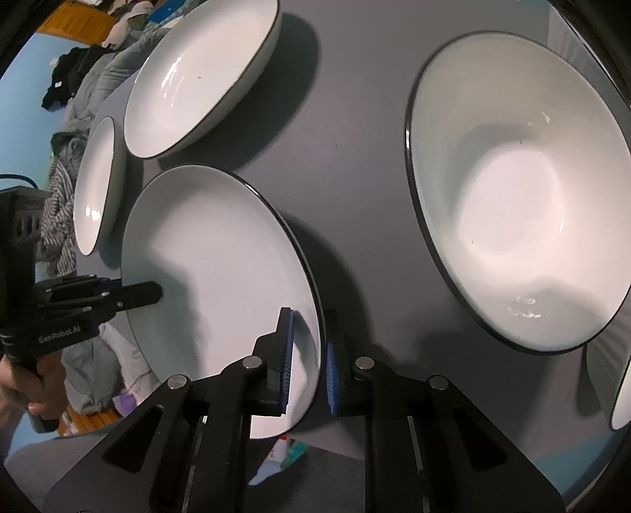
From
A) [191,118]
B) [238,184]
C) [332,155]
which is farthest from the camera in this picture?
[191,118]

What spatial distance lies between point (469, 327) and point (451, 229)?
0.184 feet

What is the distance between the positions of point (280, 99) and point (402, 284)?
140 millimetres

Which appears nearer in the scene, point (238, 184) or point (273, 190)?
point (238, 184)

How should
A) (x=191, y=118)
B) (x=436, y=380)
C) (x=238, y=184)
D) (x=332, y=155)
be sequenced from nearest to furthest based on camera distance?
(x=436, y=380)
(x=238, y=184)
(x=332, y=155)
(x=191, y=118)

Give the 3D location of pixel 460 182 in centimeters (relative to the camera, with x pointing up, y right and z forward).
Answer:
(3.5, 7.3, 9.5)

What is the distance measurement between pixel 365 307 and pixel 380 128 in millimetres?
100

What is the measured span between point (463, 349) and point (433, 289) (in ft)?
0.14

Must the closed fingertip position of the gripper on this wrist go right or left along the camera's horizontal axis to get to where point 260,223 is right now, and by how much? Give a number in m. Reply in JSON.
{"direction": "left", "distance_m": 0.024}

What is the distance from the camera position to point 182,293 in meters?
0.17

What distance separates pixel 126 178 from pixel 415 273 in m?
0.30

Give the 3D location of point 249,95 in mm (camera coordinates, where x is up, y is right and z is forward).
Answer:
(119, -43, 148)

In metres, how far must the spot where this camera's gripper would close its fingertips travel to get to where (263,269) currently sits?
0.04

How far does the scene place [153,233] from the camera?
0.512 feet

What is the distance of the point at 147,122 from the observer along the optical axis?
179mm

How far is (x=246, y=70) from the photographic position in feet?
0.35

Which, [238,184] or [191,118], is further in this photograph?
[191,118]

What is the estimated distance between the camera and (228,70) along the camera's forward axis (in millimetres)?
146

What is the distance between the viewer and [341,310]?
134mm

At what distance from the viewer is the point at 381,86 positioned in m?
0.12

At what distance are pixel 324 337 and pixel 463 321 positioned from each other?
0.08m

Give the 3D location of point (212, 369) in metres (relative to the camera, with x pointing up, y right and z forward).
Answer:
(-0.084, -0.070, 0.158)

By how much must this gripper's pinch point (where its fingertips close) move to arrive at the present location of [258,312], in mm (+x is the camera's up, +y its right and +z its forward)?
(4, -29, 8)

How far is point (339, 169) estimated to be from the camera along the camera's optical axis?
12.9 cm

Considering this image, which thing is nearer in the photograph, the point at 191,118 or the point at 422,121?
the point at 422,121

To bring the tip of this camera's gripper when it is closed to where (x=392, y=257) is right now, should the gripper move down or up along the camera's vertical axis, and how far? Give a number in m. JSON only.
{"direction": "up", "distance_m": 0.036}

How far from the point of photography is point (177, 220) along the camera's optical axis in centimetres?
14.9
